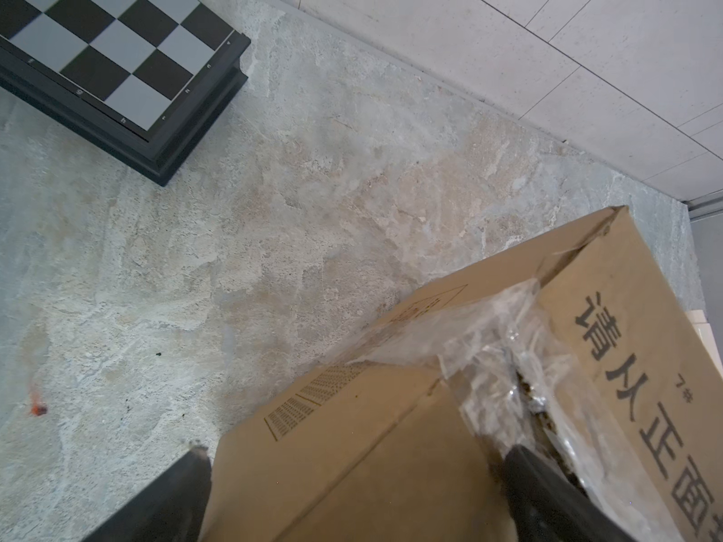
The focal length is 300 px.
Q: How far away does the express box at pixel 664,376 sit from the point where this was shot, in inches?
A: 4.9 inches
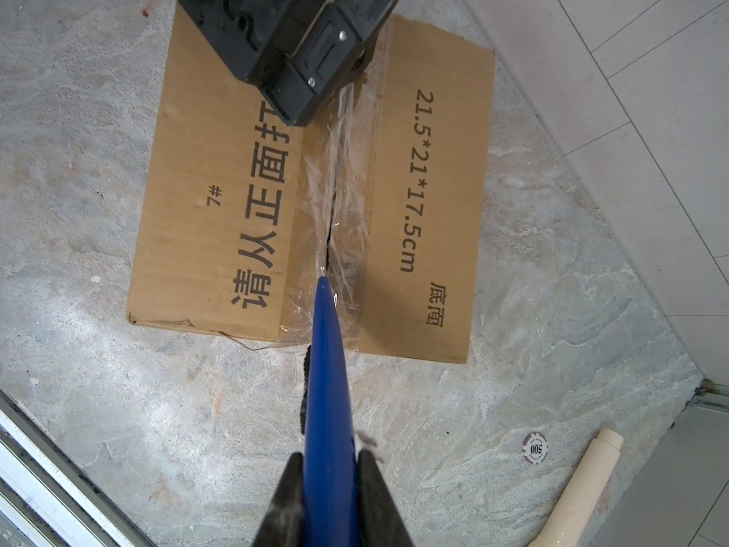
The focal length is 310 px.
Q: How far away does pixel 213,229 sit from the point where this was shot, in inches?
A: 6.4 inches
